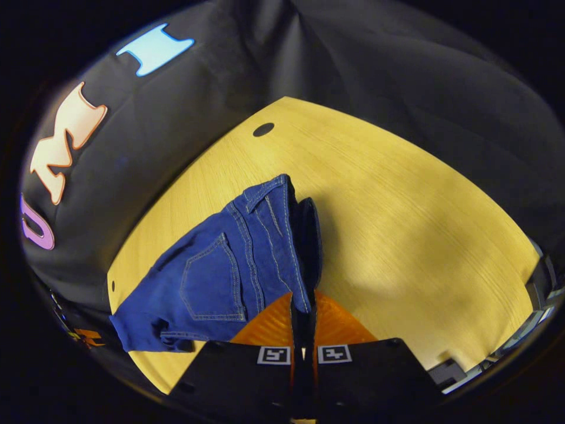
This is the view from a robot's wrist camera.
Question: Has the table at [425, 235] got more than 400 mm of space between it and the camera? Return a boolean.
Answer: false

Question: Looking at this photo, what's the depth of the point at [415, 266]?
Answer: 152 mm

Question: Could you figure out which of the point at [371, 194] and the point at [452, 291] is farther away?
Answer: the point at [371, 194]

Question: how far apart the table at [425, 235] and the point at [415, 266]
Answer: 42 mm

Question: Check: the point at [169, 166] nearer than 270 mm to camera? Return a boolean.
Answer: false

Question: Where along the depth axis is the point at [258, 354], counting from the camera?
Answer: 60 mm

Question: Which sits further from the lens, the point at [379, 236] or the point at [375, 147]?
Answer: the point at [375, 147]

